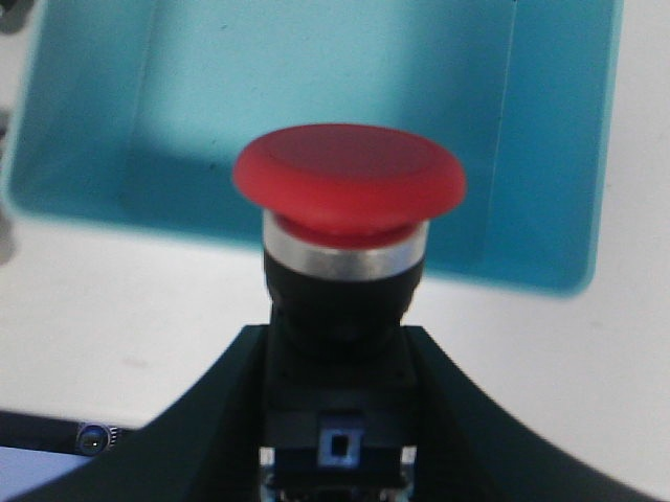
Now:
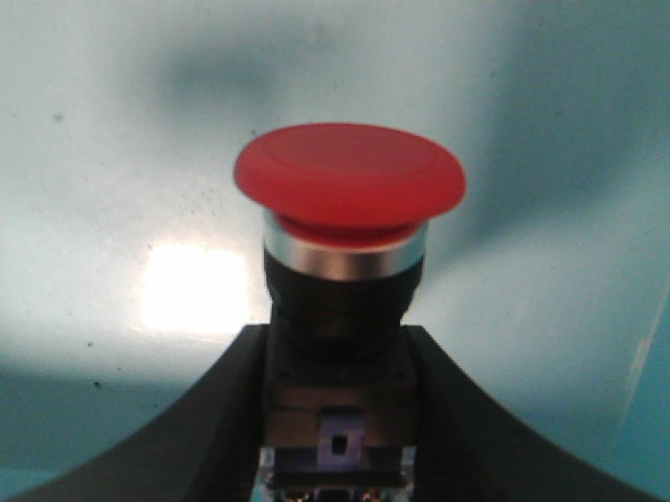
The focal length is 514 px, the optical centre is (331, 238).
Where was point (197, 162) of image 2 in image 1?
[280, 60]
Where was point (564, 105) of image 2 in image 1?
[448, 46]
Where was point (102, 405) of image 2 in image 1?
[209, 192]
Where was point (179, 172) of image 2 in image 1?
[271, 64]
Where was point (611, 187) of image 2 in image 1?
[474, 85]
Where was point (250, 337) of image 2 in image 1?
on the gripper
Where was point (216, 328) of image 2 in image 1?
hidden
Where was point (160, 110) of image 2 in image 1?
[267, 36]
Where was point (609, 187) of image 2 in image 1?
[473, 85]
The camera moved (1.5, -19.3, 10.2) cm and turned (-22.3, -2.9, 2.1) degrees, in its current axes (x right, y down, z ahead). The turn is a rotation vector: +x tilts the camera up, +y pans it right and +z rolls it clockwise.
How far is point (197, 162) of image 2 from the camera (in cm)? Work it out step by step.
Match in image 1: (280, 60)
Lens distortion: small
Corrected for the turn = (280, 60) rotated by (22.3, 2.9, -2.1) degrees = (284, -211)
Parallax in y = -211 − 162 = -373 px
Pixels from centre = -211 − 238 = -449 px
Depth = (focal length × move down − pixels from centre × move ahead) / parallax = (514 × (-19.3) − (-449) × 10.2) / (-373) = (-9920.2 − (-4579.8)) / (-373) = -5340.4 / (-373) = 14.3 cm
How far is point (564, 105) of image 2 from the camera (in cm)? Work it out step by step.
Match in image 1: (448, 46)
Lens distortion: small
Corrected for the turn = (448, 46) rotated by (22.3, 2.9, -2.1) degrees = (500, -250)
Parallax in y = -250 − 105 = -355 px
Pixels from centre = -250 − 238 = -488 px
Depth = (focal length × move down − pixels from centre × move ahead) / parallax = (514 × (-19.3) − (-488) × 10.2) / (-355) = (-9920.2 − (-4977.6)) / (-355) = -4942.6 / (-355) = 13.9 cm
